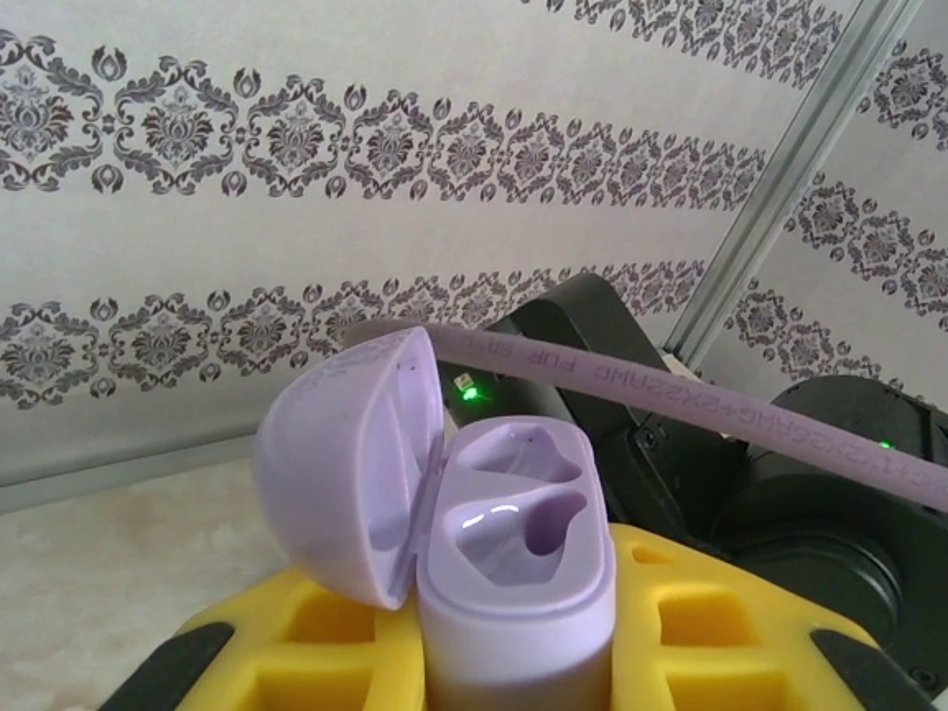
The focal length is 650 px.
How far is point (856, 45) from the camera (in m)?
0.61
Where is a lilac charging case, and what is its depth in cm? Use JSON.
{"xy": [514, 555], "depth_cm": 7.5}
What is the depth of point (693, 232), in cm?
67.2
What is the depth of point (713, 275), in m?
0.74
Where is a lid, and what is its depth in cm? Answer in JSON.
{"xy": [346, 456], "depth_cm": 5.9}
